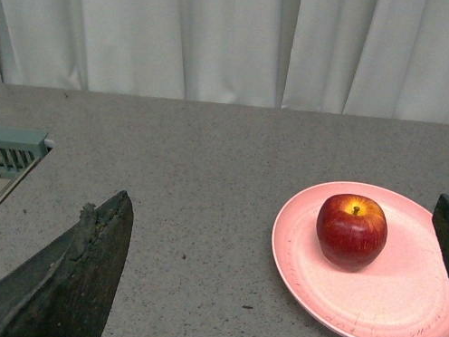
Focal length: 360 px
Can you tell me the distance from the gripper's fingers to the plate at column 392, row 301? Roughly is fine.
Roughly 0.36 m
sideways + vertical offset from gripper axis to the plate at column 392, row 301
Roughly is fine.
Right by 0.15 m, down by 0.28 m
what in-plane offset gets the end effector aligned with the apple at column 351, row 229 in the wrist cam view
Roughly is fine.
Right by 0.10 m, down by 0.21 m
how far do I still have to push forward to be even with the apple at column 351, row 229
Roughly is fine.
Roughly 0.20 m
